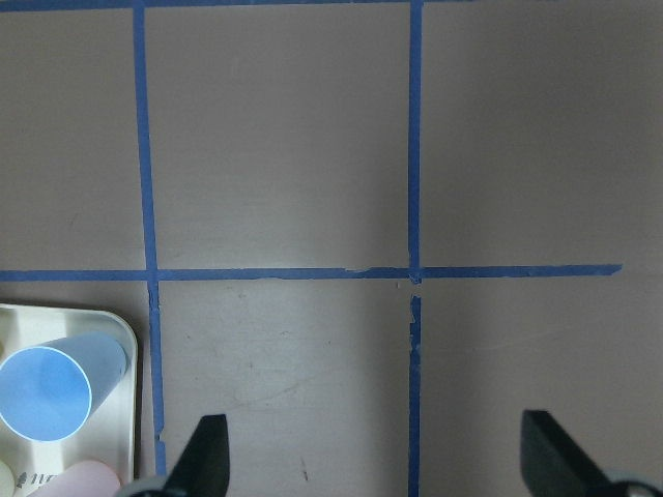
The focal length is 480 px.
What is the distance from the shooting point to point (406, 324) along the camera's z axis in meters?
0.442

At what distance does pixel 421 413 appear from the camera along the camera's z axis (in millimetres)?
451

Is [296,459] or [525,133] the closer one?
[525,133]

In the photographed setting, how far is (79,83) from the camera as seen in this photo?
424mm

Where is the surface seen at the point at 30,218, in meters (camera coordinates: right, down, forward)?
(-0.277, -0.029, 0.438)

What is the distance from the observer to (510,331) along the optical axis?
17.38 inches

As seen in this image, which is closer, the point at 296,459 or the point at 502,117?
the point at 502,117

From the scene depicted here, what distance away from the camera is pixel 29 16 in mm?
418

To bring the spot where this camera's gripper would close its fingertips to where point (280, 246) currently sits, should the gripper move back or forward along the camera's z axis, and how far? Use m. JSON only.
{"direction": "forward", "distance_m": 0.276}

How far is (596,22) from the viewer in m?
0.412

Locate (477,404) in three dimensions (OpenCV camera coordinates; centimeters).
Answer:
(13.3, 14.4, 44.9)

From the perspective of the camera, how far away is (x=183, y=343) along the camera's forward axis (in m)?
0.447

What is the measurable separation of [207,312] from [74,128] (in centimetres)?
20.3

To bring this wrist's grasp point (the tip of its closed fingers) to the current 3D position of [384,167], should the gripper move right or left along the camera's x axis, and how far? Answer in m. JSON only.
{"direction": "right", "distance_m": 0.032}

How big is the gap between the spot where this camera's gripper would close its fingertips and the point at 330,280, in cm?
28.1

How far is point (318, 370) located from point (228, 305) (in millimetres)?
103

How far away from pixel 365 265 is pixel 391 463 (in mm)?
191

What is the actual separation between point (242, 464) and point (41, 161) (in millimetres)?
336

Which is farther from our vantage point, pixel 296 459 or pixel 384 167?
pixel 296 459

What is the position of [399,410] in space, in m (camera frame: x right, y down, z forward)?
(0.061, 0.150, 0.451)

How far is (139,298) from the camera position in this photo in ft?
1.455

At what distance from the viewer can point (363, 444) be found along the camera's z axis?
0.455m

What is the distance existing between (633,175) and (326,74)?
286 mm

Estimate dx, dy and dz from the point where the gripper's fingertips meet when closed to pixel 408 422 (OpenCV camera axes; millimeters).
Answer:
(57, 105, 292)

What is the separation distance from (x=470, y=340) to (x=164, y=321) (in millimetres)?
284
